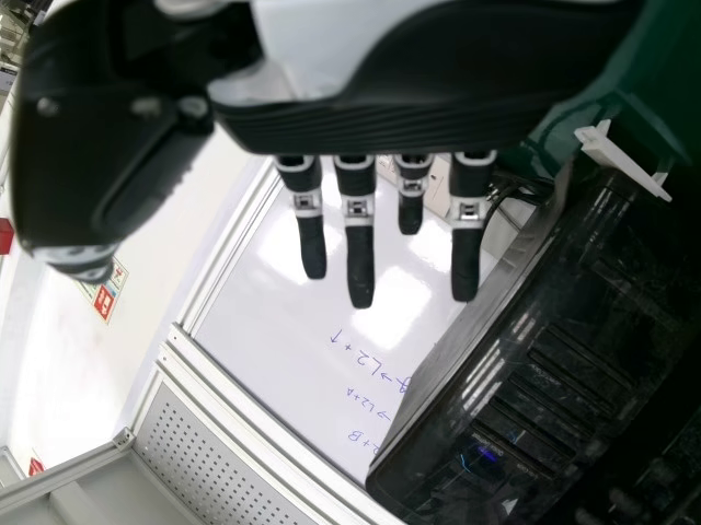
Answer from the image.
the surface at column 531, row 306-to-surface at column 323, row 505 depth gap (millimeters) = 172
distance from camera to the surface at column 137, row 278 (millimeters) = 297
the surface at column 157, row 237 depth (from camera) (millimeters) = 291
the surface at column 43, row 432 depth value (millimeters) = 350
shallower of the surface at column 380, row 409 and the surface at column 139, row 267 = surface at column 380, row 409
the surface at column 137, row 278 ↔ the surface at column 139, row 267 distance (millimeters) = 9
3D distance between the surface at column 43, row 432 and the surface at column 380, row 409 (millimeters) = 400
